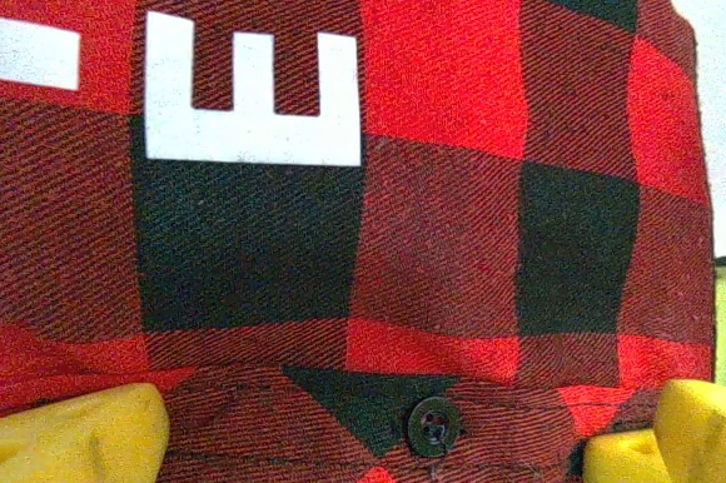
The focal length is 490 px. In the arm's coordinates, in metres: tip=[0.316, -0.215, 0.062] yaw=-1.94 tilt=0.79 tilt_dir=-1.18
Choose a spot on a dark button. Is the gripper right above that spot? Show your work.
Dark button: pixel (432, 426)
Where the gripper would land: (379, 395)
Error right in the image ≈ 0.011 m
Error up in the image ≈ -0.007 m
Image right, in the arm's axes = (cos(yaw), sin(yaw)) = (cos(-1.94), sin(-1.94)) = (-0.361, -0.933)
Image up, in the arm's axes = (-sin(yaw), cos(yaw)) = (0.933, -0.361)
Move = error right · image right + error up · image up = 0.011 · (-0.361, -0.933) + (-0.007) · (0.933, -0.361) = (-0.011, -0.008) m
Target = tip + move = (0.316, -0.215) + (-0.011, -0.008) = (0.305, -0.223) m
Length of the move = √((-0.011)² + (-0.008)²) = 0.014 m
Lined up (within 0.02 m)? 0.014 < 0.02, so yes
